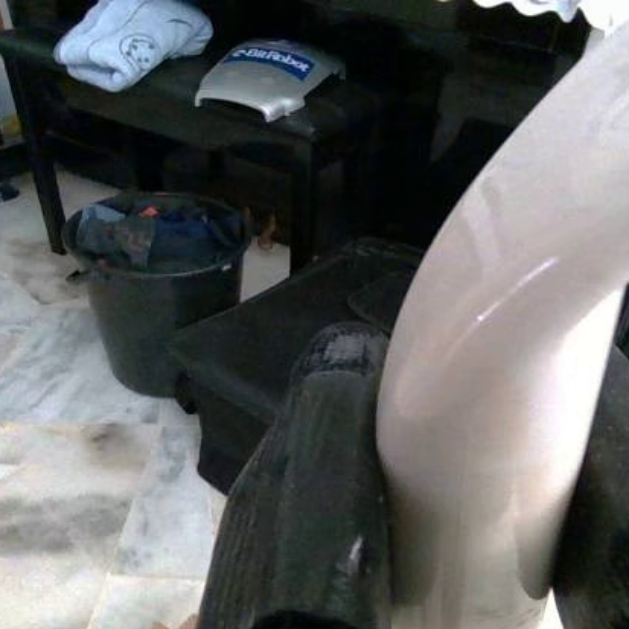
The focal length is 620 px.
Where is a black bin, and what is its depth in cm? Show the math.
Position in the image: (140, 308)
Endpoints: (94, 315), (241, 259)
Apparent size = √((241 − 94)² + (315 − 259)²) = 157 px
Real size ≈ 24.7 cm
Depth = focal length × real size / apparent size = 620 × 24.7 / 157 = 97.5 cm
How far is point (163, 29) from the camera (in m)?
1.00
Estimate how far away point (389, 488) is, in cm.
6.5
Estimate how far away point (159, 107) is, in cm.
95.3
